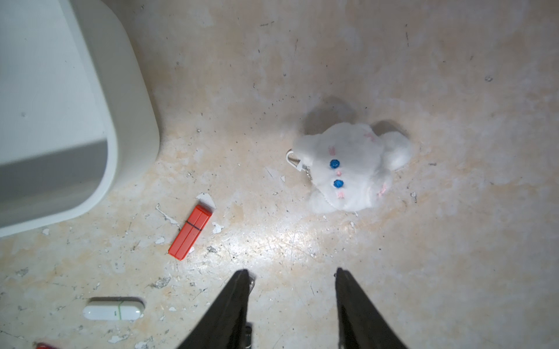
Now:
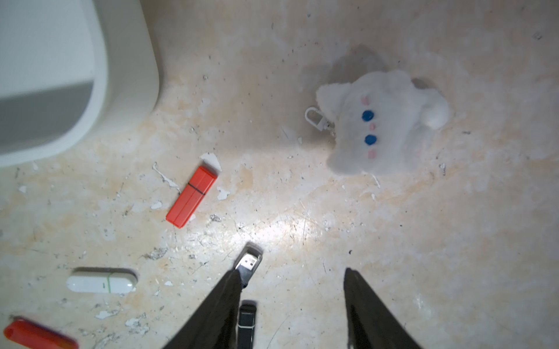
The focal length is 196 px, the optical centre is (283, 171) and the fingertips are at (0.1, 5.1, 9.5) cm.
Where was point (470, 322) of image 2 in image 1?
[454, 336]
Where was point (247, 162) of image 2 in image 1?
[237, 200]
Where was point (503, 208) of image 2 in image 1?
[474, 229]
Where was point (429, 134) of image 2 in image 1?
[389, 176]
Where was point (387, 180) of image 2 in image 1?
[363, 210]
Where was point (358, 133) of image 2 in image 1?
[328, 178]
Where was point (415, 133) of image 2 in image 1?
[376, 177]
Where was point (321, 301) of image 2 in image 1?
[311, 321]
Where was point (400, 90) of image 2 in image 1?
[359, 142]
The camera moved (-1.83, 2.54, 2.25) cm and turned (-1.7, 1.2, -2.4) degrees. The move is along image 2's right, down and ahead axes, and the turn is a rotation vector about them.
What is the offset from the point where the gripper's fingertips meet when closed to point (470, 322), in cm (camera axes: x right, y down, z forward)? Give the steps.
Match in image 1: (454, 336)
Lens distortion: small
With the camera's turn undone = (454, 336) rotated by (1.7, -1.2, 2.4) degrees = (436, 330)
Shift in x = 436 - 470 = -34 px
Pixels from centre = 436 - 283 = 153 px
Depth = (focal length · move right - pixels from centre · move ahead) / shift = (196 · (-1.83) - 153 · 2.25) / (-34) = (-358.68 - 344.25) / (-34) = -702.93 / (-34) = 20.7 cm
Right of the camera ≈ 19.8 cm
Down from the camera ≈ 14.9 cm
Offset = (right, down, depth) - fingertips = (19.8, 14.9, 20.7) - (0.1, 5.1, 9.5) = (19.7, 9.8, 11.2) cm
Between the fingers? no
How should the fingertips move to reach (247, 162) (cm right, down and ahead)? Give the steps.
Match in image 1: (237, 200)
Lens distortion: small, but non-square pixels can throw off triangulation
Depth by eye ≈ 16.9 cm
Right of the camera = (x - centre x) · depth / focal length = (247 - 283) · 16.9 / 196 = -3.1 cm
Down from the camera = (y - centre y) · depth / focal length = (162 - 171) · 16.9 / 196 = -0.8 cm
Offset = (right, down, depth) - fingertips = (-3.1, -0.8, 16.9) - (0.1, 5.1, 9.5) = (-3.2, -5.9, 7.4) cm
Between the fingers? no
